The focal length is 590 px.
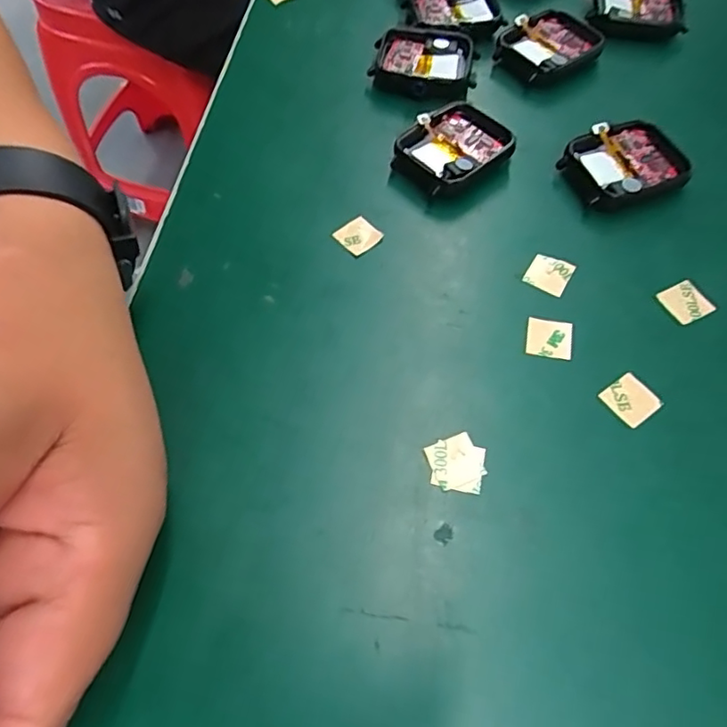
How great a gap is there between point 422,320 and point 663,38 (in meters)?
0.211

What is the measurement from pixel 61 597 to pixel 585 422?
0.156 m

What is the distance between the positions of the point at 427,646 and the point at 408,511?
0.121 feet

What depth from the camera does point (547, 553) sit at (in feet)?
0.558

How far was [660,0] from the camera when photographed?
300 mm

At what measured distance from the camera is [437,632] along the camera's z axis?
6.33 inches

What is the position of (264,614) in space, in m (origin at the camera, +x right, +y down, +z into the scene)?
(-0.027, 0.069, 0.162)

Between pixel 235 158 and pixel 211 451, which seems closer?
pixel 211 451

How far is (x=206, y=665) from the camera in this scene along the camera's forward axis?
15.6 centimetres

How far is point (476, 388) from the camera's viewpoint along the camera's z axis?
19.9cm

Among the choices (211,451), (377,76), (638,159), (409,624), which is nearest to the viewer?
(409,624)

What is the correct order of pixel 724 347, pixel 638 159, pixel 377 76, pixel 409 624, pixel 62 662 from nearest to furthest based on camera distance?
1. pixel 62 662
2. pixel 409 624
3. pixel 724 347
4. pixel 638 159
5. pixel 377 76

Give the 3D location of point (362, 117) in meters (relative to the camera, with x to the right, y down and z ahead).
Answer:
(-0.001, -0.113, 0.271)

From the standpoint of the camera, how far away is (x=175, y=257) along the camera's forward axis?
0.224 metres

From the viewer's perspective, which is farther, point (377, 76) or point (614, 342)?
point (377, 76)

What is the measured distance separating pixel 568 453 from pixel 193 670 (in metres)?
0.125

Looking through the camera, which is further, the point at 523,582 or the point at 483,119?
the point at 483,119

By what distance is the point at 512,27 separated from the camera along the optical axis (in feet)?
0.941

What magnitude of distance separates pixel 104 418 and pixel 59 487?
0.017 metres

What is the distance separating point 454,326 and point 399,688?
0.116 meters

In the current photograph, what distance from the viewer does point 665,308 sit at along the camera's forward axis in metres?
0.216

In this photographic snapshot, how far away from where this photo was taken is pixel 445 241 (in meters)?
0.231

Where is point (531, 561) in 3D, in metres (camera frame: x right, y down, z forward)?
(0.048, 0.057, 0.169)
